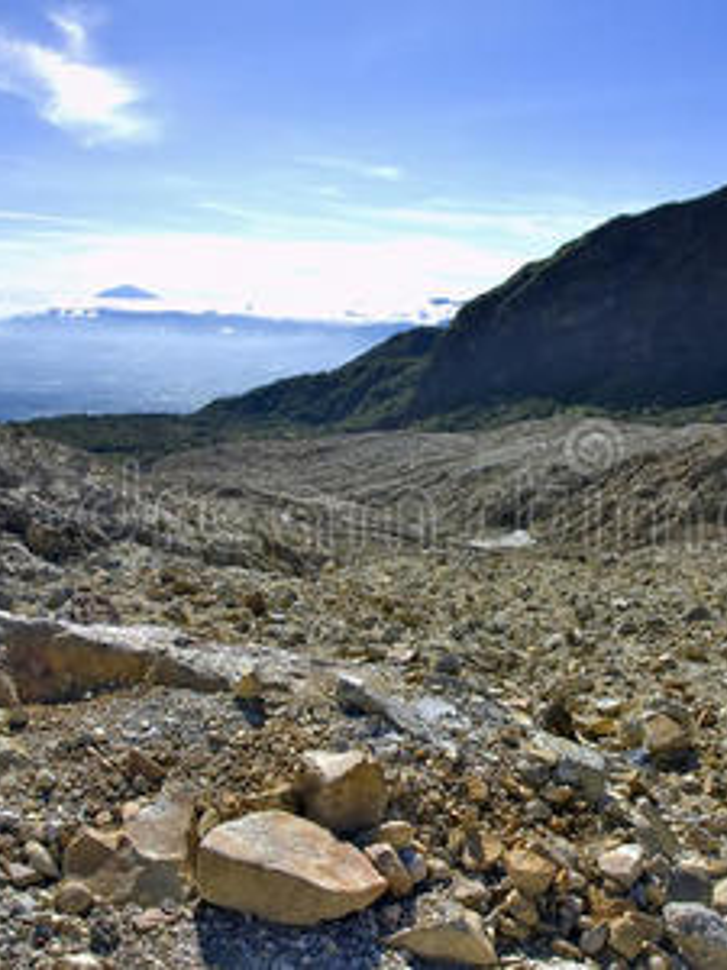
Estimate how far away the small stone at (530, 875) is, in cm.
409.0
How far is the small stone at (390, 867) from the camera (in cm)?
396.9
